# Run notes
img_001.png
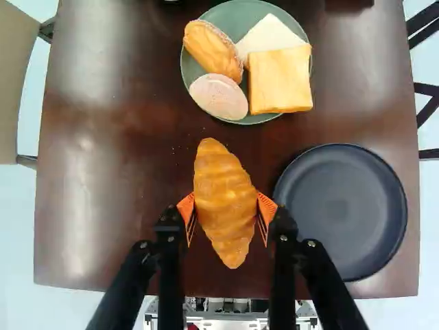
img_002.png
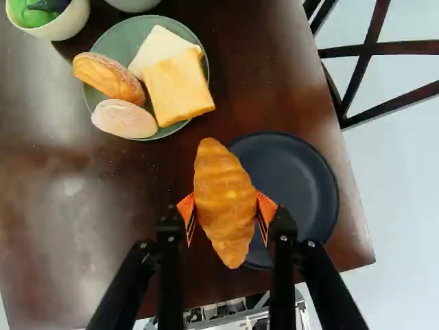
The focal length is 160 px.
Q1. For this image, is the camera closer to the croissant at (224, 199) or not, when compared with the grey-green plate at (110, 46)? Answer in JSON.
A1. {"answer": true}

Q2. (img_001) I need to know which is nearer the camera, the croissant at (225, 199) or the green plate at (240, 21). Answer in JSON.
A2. {"answer": "croissant"}

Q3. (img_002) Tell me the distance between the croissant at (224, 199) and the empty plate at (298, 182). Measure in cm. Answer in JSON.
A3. {"answer_cm": 22.2}

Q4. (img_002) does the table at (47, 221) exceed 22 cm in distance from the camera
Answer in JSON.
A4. {"answer": true}

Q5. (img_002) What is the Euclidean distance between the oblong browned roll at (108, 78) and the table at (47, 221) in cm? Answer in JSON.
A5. {"answer_cm": 32.0}

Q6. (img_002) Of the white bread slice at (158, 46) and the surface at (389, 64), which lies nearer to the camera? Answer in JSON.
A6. {"answer": "white bread slice at (158, 46)"}

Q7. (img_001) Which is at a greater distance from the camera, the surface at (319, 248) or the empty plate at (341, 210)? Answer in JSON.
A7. {"answer": "empty plate at (341, 210)"}

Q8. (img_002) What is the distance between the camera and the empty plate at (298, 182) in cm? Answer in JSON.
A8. {"answer_cm": 32.2}

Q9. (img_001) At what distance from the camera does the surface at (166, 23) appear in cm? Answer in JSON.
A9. {"answer_cm": 34.7}

